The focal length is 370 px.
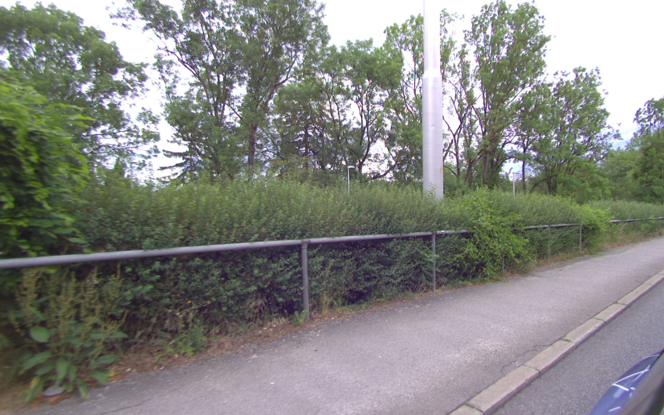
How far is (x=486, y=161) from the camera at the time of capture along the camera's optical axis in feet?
134

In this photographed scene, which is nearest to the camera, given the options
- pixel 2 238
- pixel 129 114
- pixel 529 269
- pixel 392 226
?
pixel 2 238

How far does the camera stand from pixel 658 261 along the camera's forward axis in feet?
31.3

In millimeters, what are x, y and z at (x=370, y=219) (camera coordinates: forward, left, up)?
(4997, -525, -156)

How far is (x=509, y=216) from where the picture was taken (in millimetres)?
7395

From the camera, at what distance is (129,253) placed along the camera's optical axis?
9.73 feet

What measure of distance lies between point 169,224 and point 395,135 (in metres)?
25.1

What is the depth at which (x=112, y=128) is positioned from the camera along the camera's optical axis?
1343 inches

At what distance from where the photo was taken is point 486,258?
6.71m

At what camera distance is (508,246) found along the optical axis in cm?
696

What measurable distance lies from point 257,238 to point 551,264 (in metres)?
7.54

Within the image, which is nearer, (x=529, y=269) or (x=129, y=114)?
(x=529, y=269)

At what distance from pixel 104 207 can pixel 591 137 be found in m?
50.6

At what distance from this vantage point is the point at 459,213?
6453 mm

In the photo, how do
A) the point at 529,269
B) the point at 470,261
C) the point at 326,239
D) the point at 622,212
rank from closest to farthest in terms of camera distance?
the point at 326,239
the point at 470,261
the point at 529,269
the point at 622,212

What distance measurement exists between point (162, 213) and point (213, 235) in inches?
22.1

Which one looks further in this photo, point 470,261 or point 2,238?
point 470,261

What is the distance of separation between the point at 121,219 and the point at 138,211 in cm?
15

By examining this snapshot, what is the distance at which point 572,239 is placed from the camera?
10.2m

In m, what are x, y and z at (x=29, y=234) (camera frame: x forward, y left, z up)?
(2.77, 2.30, -0.19)

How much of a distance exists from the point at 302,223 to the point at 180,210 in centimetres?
134

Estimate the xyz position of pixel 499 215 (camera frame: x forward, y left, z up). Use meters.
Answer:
(7.17, -3.27, -0.14)

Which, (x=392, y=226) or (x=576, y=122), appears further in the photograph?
(x=576, y=122)
